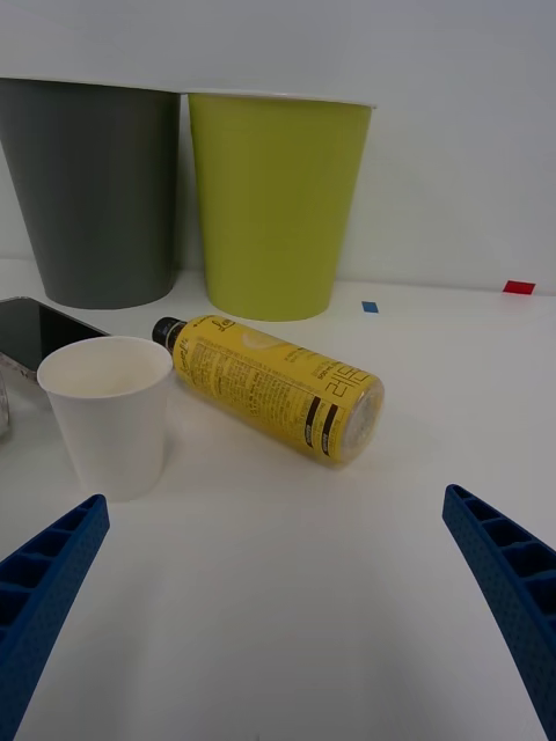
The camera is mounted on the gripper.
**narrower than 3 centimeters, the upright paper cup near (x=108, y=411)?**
no

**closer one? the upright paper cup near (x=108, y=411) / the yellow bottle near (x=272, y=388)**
the upright paper cup

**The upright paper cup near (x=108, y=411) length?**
about 10.0 centimeters

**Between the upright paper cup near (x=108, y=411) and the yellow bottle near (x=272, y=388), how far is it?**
about 11.5 centimeters

